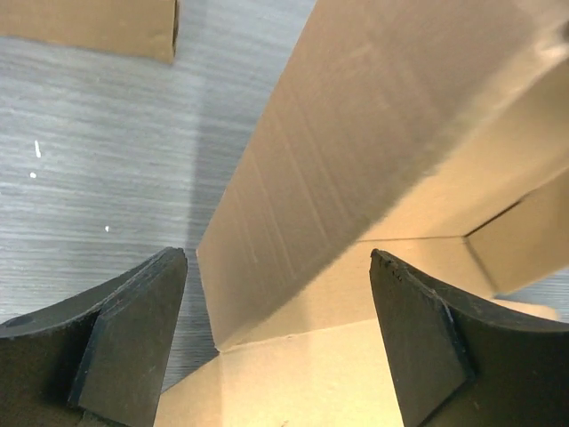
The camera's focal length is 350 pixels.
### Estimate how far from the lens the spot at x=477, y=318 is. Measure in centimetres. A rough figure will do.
7 cm

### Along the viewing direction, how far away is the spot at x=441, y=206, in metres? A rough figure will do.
0.25 m

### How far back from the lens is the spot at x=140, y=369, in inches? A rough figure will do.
4 in

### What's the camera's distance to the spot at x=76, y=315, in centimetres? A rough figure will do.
8 cm

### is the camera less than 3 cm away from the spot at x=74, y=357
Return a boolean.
False

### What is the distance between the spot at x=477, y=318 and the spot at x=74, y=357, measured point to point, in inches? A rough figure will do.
3 in

